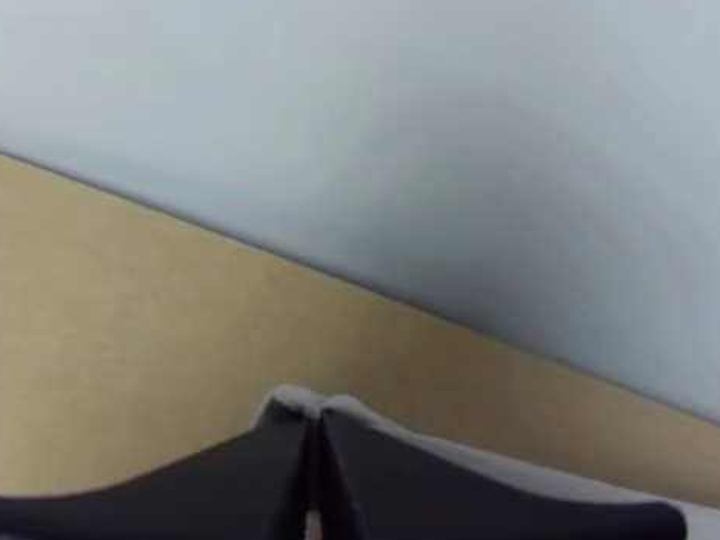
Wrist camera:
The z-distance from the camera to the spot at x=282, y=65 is 16.9 centimeters.
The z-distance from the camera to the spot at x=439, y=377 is 20.6 centimeters.
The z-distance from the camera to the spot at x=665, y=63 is 15.6 centimeters.
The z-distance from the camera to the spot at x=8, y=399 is 12.9 centimeters.
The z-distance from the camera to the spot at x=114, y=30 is 15.8 centimeters.
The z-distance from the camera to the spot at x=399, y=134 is 18.8 centimeters.
